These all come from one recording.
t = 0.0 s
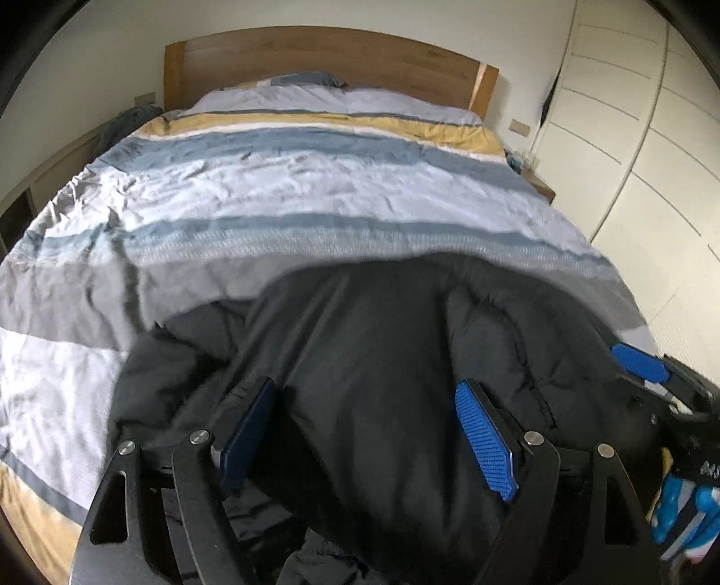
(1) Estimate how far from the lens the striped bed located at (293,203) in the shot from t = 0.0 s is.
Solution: 45.2 centimetres
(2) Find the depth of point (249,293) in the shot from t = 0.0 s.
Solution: 30.5 centimetres
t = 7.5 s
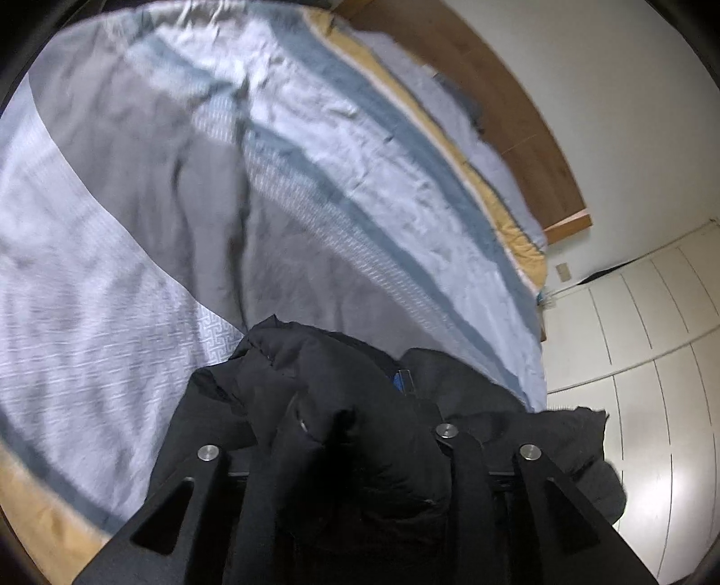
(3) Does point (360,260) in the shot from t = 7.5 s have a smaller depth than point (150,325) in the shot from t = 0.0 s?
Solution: nope
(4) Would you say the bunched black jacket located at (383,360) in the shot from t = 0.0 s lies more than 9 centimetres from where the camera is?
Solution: yep
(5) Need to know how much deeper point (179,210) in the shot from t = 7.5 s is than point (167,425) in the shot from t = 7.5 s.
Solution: 5.1 centimetres
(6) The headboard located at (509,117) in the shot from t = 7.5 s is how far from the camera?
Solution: 103.6 centimetres
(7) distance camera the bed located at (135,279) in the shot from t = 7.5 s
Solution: 15.5 centimetres
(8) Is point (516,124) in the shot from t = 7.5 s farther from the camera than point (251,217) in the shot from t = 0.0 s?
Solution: yep
